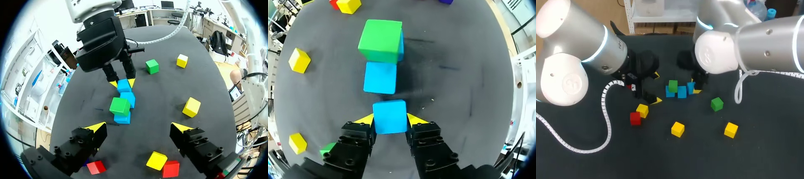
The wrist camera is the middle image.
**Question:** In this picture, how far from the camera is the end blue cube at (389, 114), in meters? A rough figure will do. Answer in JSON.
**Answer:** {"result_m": 0.08}

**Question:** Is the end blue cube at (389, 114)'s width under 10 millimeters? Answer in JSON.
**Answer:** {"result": false}

